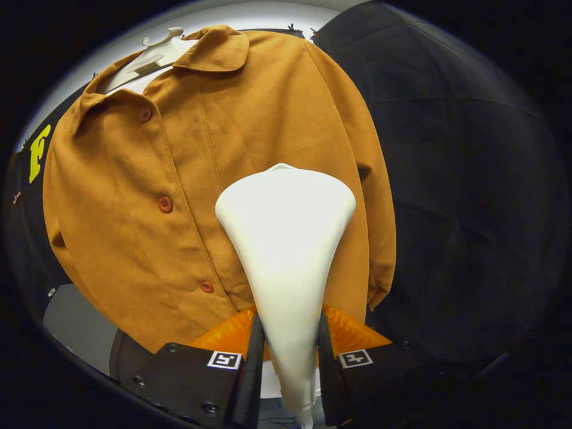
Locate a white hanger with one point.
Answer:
[152,56]

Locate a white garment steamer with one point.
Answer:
(287,250)

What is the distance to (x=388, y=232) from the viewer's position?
22.3cm

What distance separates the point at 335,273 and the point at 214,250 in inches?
5.04

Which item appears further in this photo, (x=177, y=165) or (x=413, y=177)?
(x=413, y=177)

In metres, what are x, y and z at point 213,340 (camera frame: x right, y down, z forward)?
(-0.041, 0.078, 0.079)

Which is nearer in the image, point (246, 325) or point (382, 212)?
point (246, 325)

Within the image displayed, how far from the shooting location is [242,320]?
109 mm

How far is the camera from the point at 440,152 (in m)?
0.386

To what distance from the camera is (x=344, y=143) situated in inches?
6.74

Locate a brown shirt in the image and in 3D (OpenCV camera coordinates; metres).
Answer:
[186, 179], at (-0.087, -0.036, 0.153)

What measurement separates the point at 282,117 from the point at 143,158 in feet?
0.445

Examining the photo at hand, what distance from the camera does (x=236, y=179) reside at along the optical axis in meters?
0.162

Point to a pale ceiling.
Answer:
(239, 15)

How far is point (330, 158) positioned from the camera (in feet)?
0.565

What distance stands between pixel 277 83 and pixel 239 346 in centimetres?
23.1

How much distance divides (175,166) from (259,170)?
3.03 inches

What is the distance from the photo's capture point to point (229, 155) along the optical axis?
156 millimetres

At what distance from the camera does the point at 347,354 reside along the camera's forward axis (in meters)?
0.061

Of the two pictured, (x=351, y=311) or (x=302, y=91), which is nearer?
(x=302, y=91)

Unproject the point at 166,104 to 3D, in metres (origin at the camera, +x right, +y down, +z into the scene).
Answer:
(-0.112, -0.120, 0.128)
